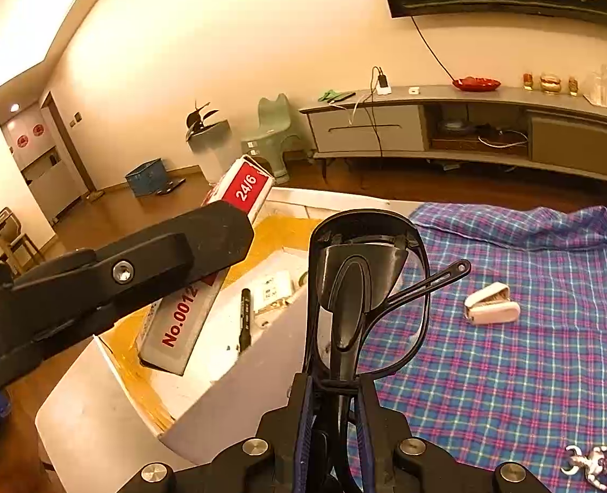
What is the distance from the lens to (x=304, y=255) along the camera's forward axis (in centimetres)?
48.3

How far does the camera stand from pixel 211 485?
0.055 m

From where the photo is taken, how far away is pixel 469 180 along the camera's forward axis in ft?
4.699

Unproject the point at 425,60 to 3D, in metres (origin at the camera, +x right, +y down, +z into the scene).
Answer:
(0.581, -0.968, 1.412)

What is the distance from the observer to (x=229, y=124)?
233.0cm

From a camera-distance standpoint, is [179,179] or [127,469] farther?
[179,179]

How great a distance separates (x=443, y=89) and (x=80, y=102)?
415.7 cm

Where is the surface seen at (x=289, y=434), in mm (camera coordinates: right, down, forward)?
(-4, 48, 76)

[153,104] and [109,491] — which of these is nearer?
[109,491]

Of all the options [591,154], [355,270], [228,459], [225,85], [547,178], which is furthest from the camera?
[225,85]

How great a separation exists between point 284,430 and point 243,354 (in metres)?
0.137

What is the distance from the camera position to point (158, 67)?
7.650 ft

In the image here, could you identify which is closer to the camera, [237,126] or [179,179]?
[237,126]

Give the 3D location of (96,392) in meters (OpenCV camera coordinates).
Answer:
(-0.333, 0.212, 0.411)

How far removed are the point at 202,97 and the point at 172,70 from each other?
40.1cm

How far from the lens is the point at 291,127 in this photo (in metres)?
2.039

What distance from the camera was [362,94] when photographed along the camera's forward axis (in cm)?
156.7

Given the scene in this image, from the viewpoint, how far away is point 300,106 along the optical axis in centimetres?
197.2

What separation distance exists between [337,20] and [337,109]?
0.564 meters

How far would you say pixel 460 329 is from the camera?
308 mm

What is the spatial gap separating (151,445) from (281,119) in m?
2.002

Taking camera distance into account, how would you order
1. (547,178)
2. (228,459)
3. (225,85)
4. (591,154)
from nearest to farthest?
(228,459), (591,154), (547,178), (225,85)

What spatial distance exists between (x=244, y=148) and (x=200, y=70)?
0.826m
